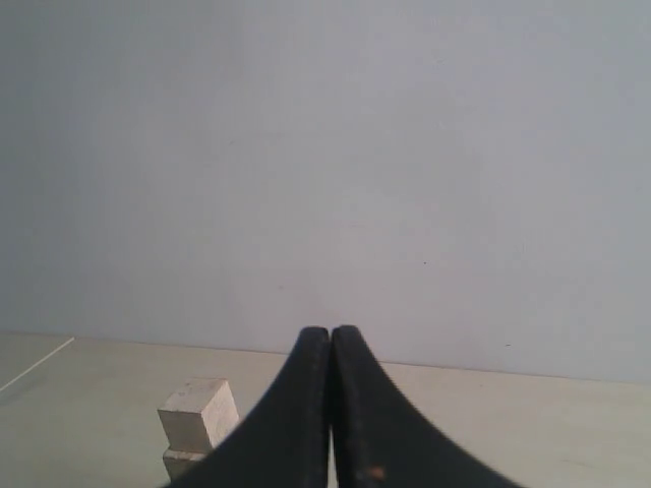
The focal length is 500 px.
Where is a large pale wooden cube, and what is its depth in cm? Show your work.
Location: (197, 416)
Edges: (164, 427), (234, 404)
Span in the image = √((234 - 164)² + (427 - 404)²) = 74 px
True span ≈ 5.4 cm
Distance from the camera = focal length · true span / span in the image = 500 · 5.4 / 74 = 36.5 cm
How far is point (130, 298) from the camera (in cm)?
90.6
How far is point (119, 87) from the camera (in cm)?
71.6
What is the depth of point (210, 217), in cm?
75.7
